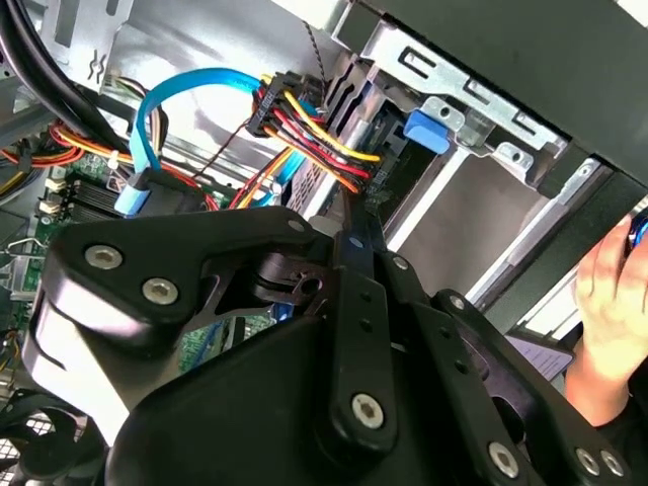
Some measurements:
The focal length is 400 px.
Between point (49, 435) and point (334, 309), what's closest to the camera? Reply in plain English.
Going with point (334, 309).
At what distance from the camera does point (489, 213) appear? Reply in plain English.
Close to 8.5 inches.
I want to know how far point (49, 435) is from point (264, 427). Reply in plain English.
14.0 inches
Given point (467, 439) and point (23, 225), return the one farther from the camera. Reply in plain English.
Looks like point (23, 225).
